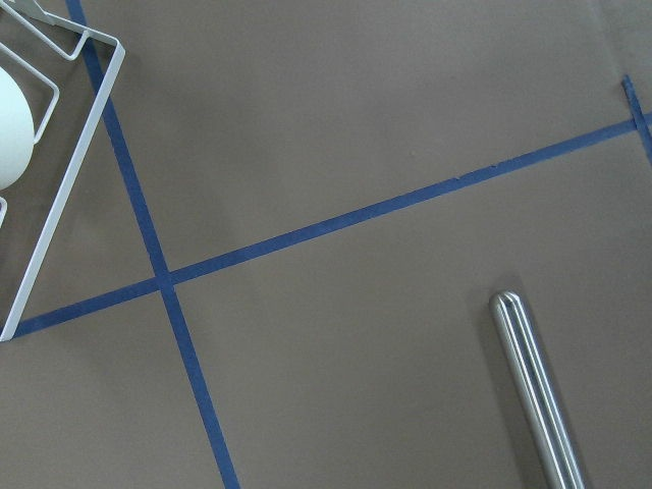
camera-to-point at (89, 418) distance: 328 millimetres
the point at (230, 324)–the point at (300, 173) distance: 122 millimetres
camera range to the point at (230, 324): 342 millimetres
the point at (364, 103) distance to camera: 366 millimetres
